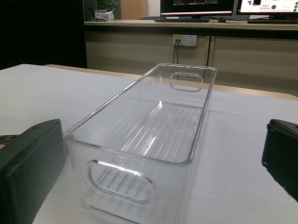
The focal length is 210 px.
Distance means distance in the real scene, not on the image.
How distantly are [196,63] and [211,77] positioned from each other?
128.8 cm

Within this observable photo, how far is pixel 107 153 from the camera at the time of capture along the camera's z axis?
14.2 cm

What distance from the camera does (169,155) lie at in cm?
25.1

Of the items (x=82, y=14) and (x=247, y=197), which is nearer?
(x=247, y=197)

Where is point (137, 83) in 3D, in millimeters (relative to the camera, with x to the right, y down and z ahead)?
(-16, -37, 272)

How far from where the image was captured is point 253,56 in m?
1.389

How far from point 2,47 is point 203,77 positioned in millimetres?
1244

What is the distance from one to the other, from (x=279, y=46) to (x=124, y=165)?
59.56 inches

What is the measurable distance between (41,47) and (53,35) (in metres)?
0.123

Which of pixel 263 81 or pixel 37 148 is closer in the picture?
pixel 37 148

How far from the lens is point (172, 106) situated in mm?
370

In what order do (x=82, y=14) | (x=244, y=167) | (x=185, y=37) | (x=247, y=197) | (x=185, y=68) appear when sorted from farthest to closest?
(x=185, y=37) → (x=82, y=14) → (x=185, y=68) → (x=244, y=167) → (x=247, y=197)

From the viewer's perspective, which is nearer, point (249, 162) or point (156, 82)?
point (249, 162)

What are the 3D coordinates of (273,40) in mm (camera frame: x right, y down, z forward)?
(791, -454, 1309)

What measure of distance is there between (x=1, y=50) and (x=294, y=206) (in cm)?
141.0

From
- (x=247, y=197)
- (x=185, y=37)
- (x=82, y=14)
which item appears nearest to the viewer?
(x=247, y=197)

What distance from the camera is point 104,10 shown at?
6.794 feet

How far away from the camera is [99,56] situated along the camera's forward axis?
1807 mm

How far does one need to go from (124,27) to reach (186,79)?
1172 mm

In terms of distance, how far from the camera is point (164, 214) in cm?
15.3

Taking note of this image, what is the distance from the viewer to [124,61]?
5.710ft

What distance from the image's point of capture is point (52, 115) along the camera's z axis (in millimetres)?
344

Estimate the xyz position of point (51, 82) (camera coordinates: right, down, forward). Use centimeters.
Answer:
(-24.1, -7.2, 49.9)
